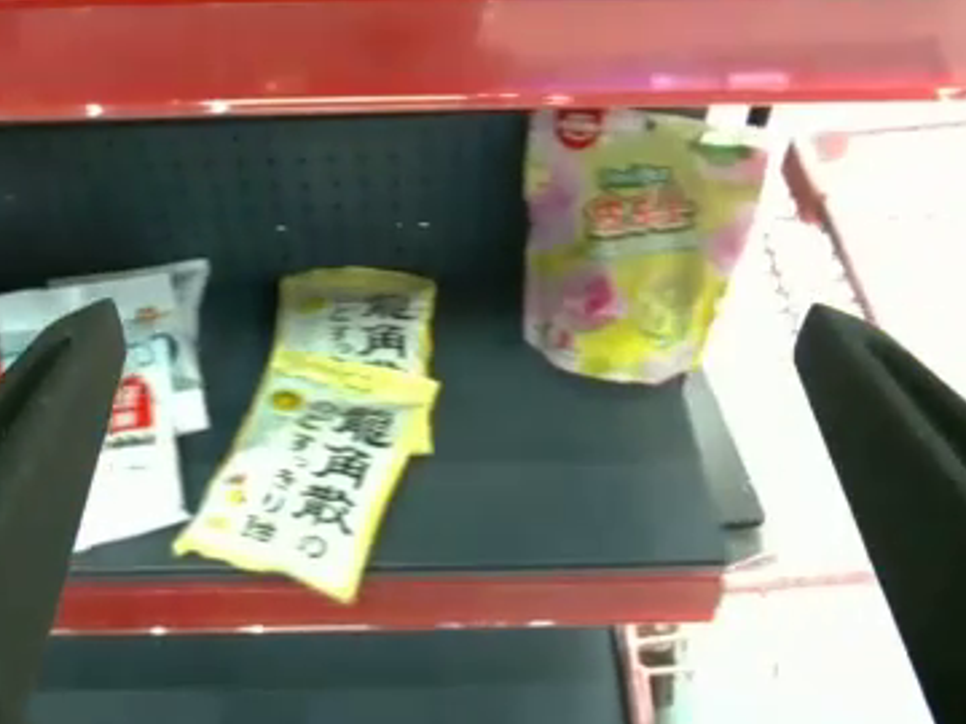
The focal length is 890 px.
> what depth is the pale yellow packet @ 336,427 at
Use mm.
653 millimeters
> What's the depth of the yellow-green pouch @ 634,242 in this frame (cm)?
64.5 centimeters
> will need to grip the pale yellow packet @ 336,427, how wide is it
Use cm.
12.2 centimeters
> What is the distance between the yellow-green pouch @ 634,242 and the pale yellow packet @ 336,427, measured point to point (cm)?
25.6 centimeters
